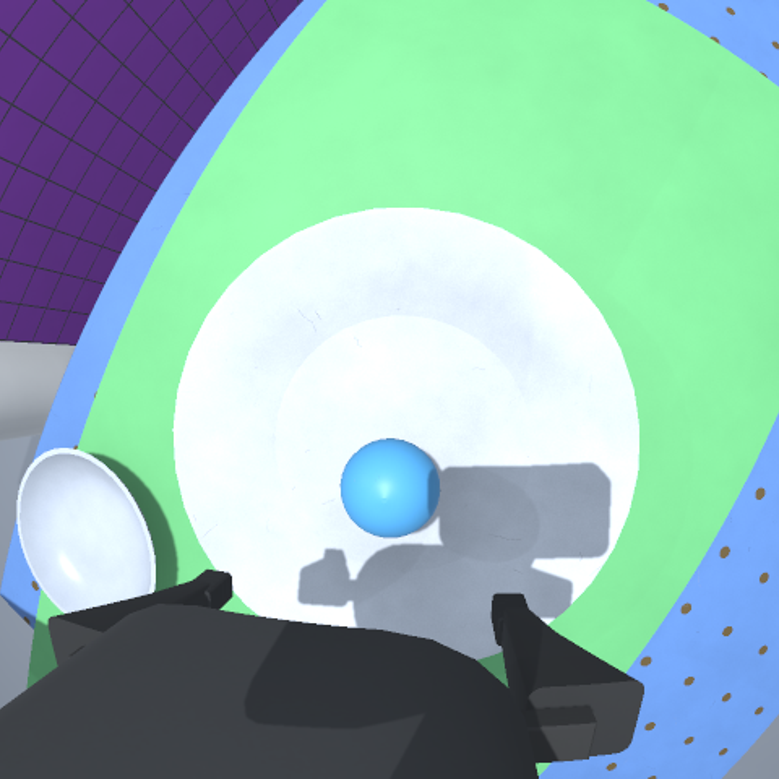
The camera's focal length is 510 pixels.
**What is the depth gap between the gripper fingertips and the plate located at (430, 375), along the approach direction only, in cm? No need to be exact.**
About 11 cm, forward only.

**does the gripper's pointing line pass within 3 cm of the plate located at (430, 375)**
No

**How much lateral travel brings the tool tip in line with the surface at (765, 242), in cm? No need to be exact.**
Best guess: 20 cm to the right.

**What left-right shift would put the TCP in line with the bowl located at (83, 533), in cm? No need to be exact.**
It's 19 cm to the left.

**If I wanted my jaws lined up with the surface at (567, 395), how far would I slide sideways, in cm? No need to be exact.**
It's 8 cm to the right.

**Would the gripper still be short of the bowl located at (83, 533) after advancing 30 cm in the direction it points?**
No

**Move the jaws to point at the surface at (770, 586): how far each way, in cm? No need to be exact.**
22 cm to the right and 6 cm down, then it's aligned.

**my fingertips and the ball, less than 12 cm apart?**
Yes

